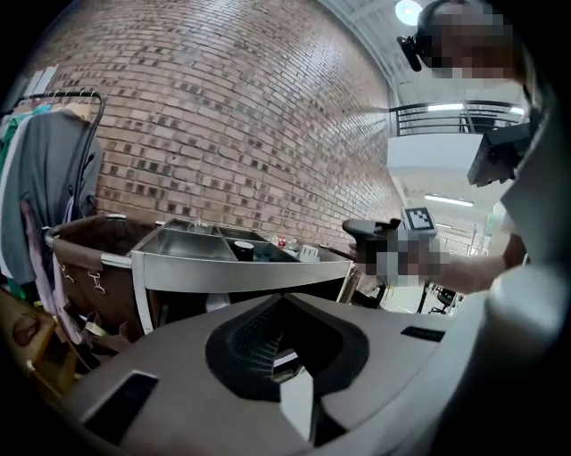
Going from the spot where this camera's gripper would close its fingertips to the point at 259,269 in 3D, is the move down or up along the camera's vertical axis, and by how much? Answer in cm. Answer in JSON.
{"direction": "down", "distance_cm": 5.6}

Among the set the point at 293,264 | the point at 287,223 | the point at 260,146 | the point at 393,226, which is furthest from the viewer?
the point at 287,223

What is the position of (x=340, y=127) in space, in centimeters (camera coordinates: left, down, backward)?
(-57.9, -97.2, -111.3)

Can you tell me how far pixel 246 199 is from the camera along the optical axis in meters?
0.78

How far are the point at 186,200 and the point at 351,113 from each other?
1820mm

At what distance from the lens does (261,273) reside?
31.9 cm

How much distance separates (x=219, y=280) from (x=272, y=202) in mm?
674

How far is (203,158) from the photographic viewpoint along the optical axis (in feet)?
1.98

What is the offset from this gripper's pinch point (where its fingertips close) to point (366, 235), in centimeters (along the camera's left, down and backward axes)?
(-16.8, -3.0, -14.5)

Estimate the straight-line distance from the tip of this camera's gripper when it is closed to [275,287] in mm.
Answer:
272

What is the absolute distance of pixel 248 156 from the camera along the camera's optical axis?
72.8cm

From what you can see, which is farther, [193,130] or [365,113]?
[365,113]

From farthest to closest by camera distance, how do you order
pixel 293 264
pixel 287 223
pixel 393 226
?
1. pixel 287 223
2. pixel 293 264
3. pixel 393 226

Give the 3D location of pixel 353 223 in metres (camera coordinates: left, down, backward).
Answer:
(-0.159, -0.001, -0.279)

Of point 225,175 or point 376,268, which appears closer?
point 376,268

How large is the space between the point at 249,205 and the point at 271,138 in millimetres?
459

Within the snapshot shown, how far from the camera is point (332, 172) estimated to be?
3.750 feet

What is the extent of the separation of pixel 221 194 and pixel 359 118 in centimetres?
187.4

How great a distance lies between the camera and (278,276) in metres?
0.35

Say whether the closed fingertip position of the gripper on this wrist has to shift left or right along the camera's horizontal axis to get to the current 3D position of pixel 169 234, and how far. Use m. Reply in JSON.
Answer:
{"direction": "left", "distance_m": 0.388}

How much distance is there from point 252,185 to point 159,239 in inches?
22.59

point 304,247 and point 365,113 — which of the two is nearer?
point 304,247

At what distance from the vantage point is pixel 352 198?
1.42 metres

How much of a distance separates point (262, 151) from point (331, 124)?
2.626 ft

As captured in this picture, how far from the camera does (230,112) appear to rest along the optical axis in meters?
0.61

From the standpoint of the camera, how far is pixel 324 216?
118.9 centimetres

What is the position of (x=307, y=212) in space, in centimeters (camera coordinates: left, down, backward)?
(-19.8, -9.7, -106.0)
